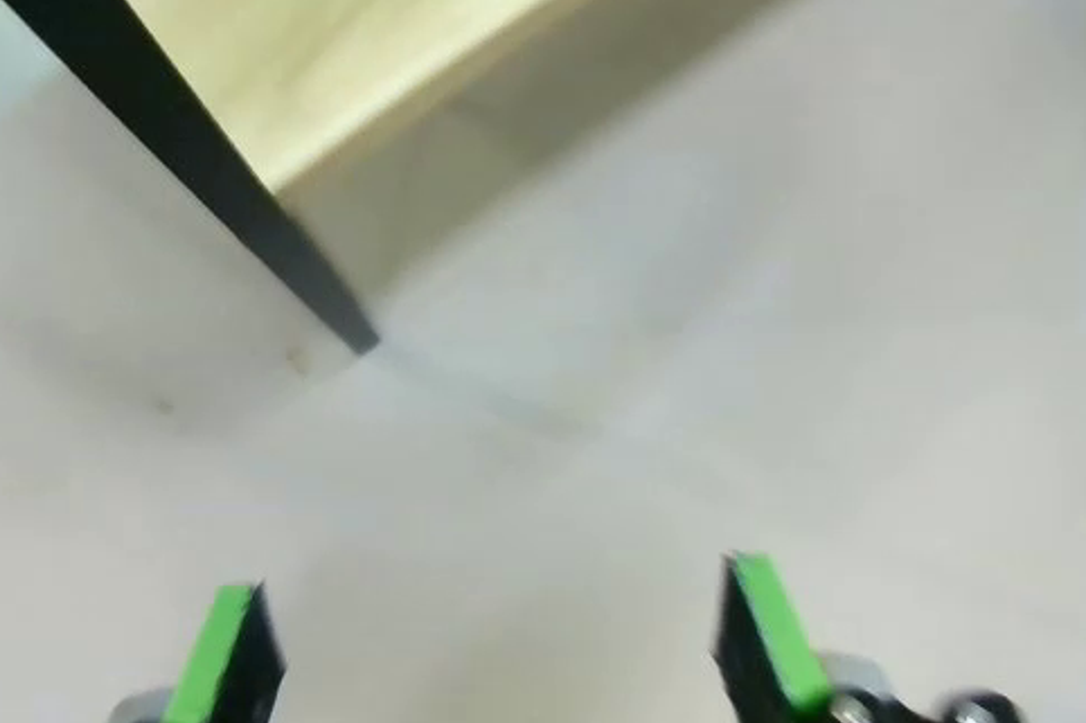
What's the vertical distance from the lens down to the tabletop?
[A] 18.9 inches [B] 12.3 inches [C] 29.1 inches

[B]

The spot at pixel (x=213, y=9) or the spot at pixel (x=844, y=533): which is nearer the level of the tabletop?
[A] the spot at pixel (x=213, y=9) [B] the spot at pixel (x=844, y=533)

[B]

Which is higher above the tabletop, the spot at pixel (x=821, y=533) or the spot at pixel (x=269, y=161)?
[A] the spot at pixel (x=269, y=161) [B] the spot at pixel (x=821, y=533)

[A]

